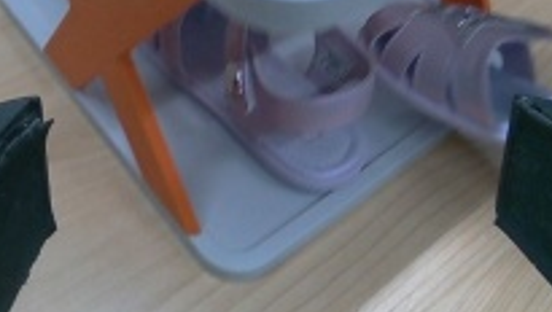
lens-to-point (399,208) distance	12.3 in.
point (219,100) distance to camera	12.3 in.
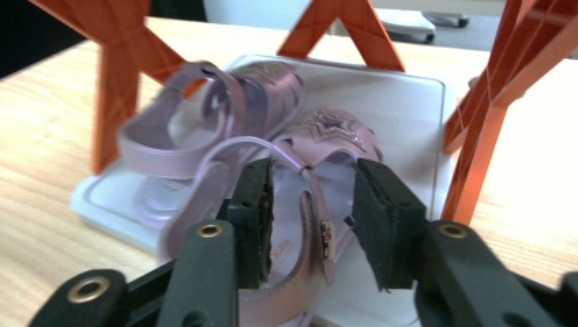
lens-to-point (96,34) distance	7.5 in.
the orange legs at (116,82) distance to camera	8.4 in.
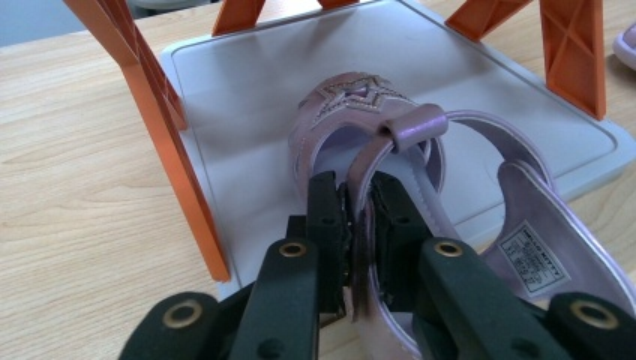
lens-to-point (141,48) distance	5.7 in.
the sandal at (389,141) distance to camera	3.2 in.
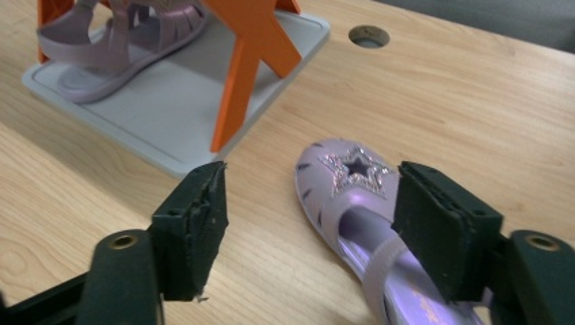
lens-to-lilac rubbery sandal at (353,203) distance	7.0 in.
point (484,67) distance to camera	12.7 in.
